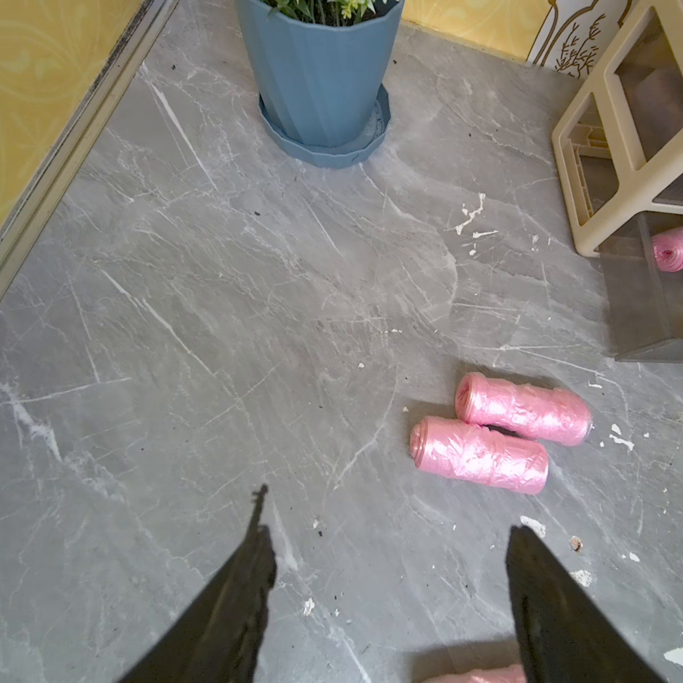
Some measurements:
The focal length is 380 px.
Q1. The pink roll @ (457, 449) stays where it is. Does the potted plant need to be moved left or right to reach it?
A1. Right.

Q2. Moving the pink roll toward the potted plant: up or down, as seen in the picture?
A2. Up.

